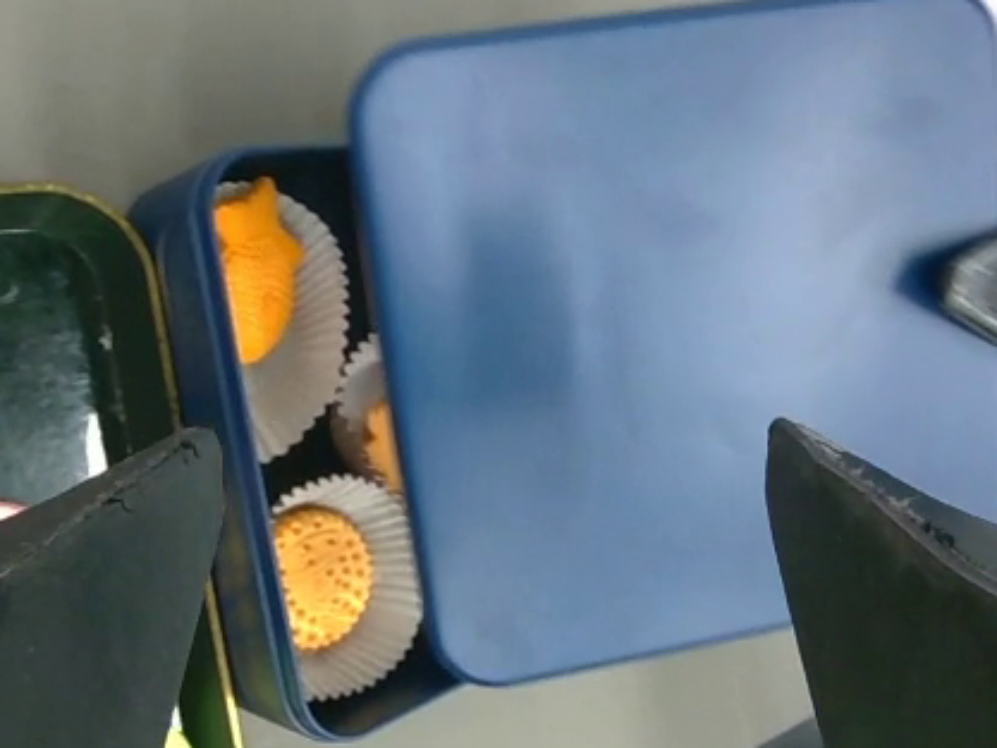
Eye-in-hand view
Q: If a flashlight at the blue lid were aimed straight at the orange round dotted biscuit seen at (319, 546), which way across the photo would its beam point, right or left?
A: Left.
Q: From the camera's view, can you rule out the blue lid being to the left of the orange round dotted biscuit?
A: Yes.
